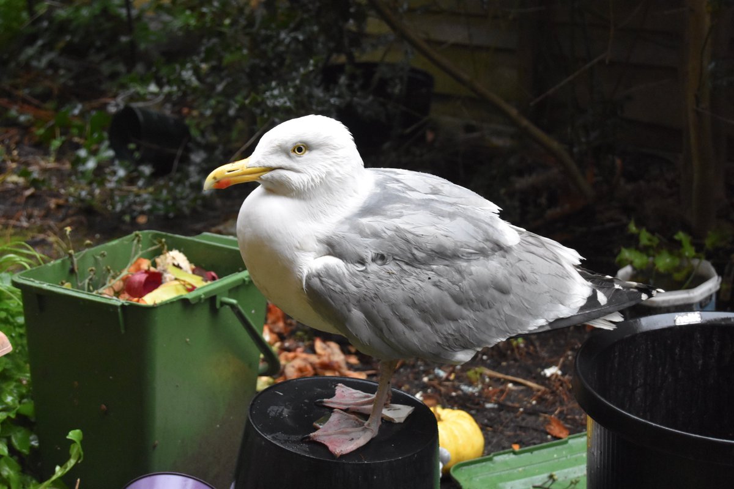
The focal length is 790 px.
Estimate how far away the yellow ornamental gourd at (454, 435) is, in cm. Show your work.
Edge pixels: (434, 406), (446, 471)
Real size ≈ 22.6 cm
Size in the image = √((446 − 434)² + (471 − 406)²) = 66 px
Depth = focal length × real size ÷ size in the image = 790 × 22.6 ÷ 66 = 270.5 cm
